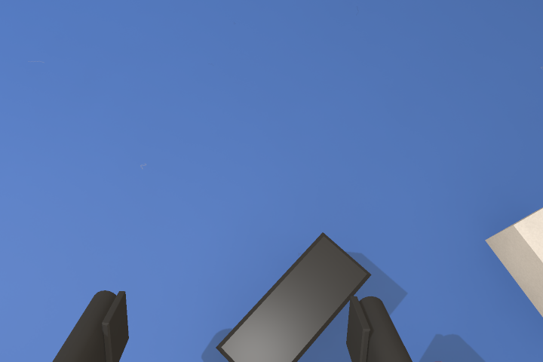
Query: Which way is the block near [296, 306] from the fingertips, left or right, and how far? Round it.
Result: 2 centimeters right
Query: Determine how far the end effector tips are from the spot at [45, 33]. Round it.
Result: 19 centimeters
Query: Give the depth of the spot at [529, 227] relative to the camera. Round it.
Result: 18 centimeters
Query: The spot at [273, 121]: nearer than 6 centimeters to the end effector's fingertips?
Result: no
